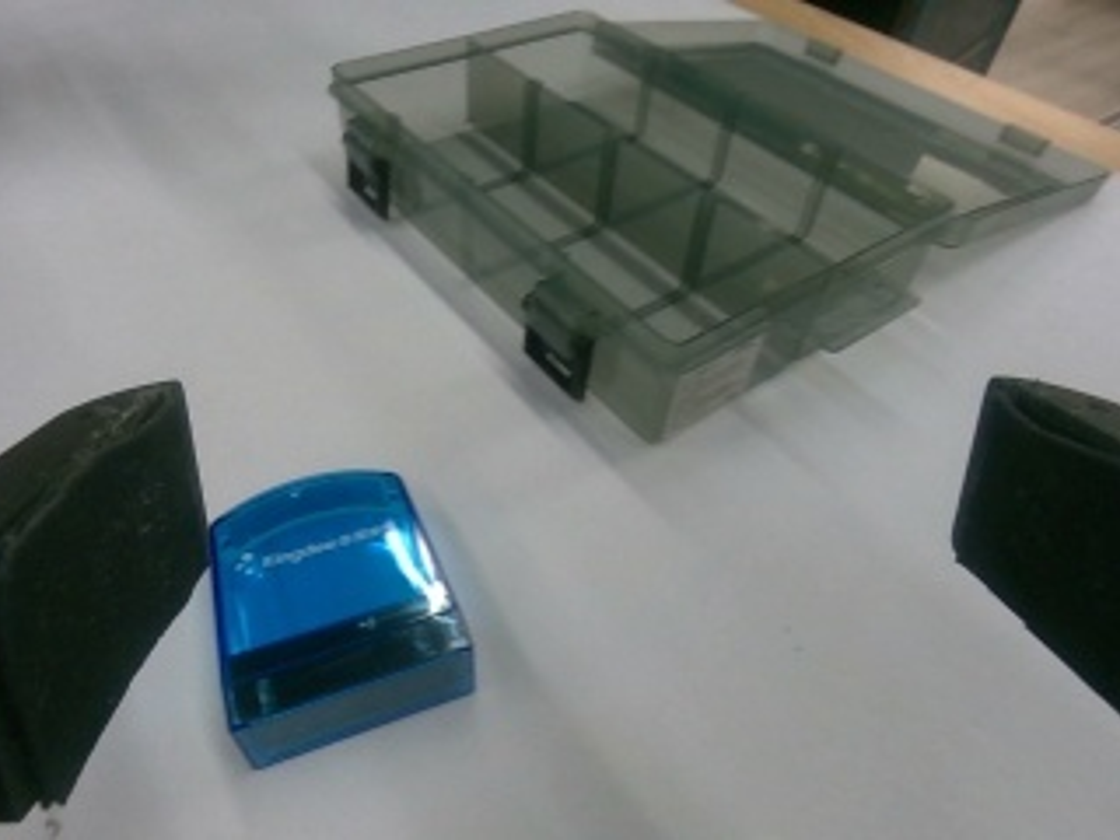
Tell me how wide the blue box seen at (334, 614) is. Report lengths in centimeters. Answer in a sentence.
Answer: The width of the blue box seen at (334, 614) is 4.8 cm.
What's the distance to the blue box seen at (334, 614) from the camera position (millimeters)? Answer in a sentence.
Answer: In this image, the depth of the blue box seen at (334, 614) is roughly 162 mm.
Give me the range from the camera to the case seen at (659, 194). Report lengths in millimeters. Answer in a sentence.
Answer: Along the camera's viewing axis, the case seen at (659, 194) is 268 mm out.
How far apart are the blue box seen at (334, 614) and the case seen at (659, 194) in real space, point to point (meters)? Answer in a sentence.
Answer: The distance separating the blue box seen at (334, 614) and the case seen at (659, 194) is roughly 0.184 m.
